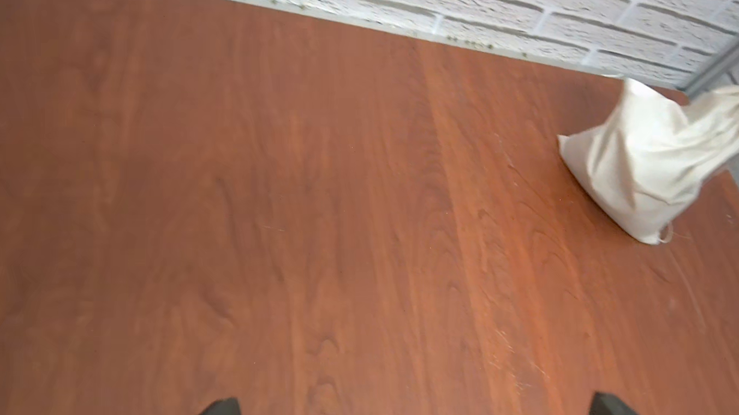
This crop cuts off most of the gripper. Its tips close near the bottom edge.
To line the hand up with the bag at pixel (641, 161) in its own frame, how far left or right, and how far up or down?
25.3 centimeters to the right / 5.9 centimeters down
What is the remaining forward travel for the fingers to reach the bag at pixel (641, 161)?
around 32.5 centimeters
